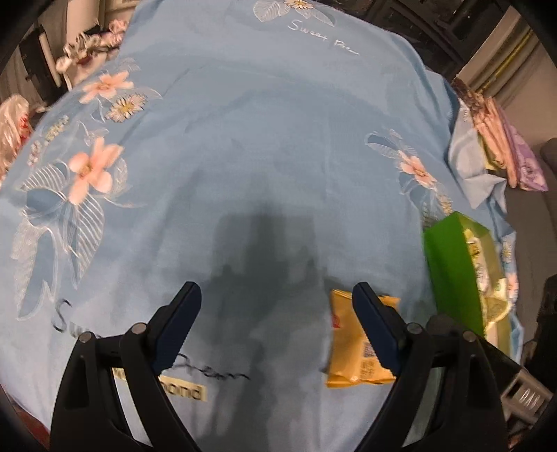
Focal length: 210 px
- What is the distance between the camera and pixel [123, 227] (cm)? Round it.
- Measured from the camera, pixel [123, 227] is 15 cm away.
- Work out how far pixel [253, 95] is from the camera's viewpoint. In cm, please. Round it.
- Looking through the camera, pixel [253, 95] is about 29 cm away.
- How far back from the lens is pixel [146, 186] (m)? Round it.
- In this image, the depth of pixel [146, 186] is roughly 0.17 m.
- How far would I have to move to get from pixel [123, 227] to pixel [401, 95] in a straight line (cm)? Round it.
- The distance separating pixel [123, 227] and pixel [401, 95] is roughly 63 cm.
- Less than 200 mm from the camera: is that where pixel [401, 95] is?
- Nope
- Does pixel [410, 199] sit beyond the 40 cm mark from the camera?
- Nope
